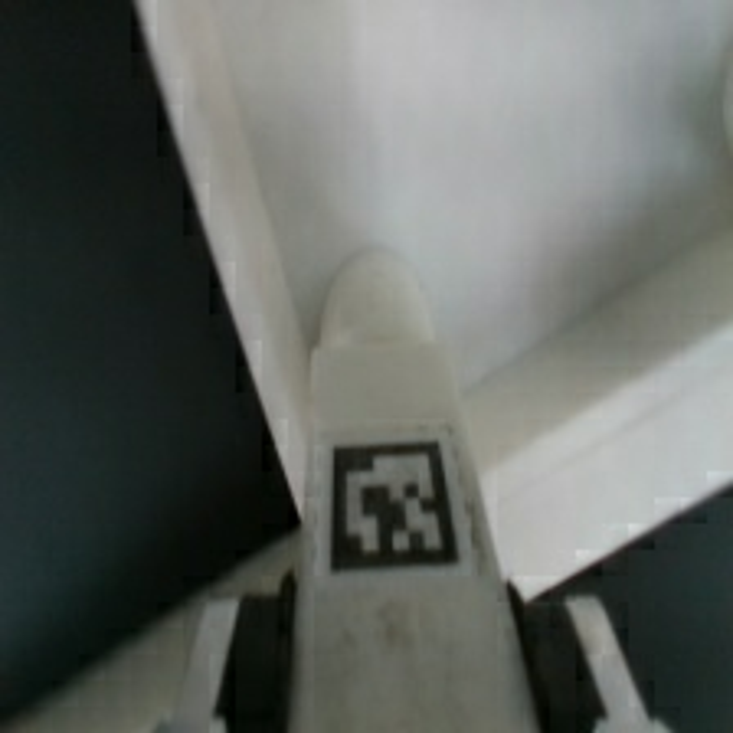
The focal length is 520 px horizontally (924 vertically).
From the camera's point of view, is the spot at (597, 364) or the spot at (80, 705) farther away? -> That's the spot at (80, 705).
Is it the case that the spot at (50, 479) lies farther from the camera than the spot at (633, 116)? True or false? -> True
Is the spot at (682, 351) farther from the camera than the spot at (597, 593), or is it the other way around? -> My answer is the spot at (597, 593).
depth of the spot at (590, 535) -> The camera is 5.4 inches from the spot at (590, 535).
